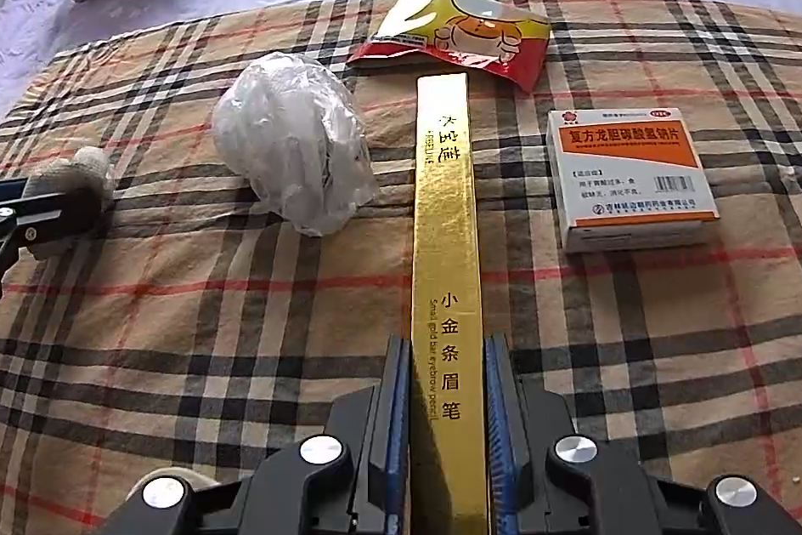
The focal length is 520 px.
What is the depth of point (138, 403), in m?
0.140
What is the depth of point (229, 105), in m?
0.169
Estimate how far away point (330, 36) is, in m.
0.258
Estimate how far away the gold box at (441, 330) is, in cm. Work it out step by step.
Real size: about 1.7 cm
Opposite edges: (410, 330), (482, 330)
Size in pixels = 482 - 410 = 72 px
Distance = focal length * real size / size in pixels = 520 * 1.7 / 72 = 12.3 cm
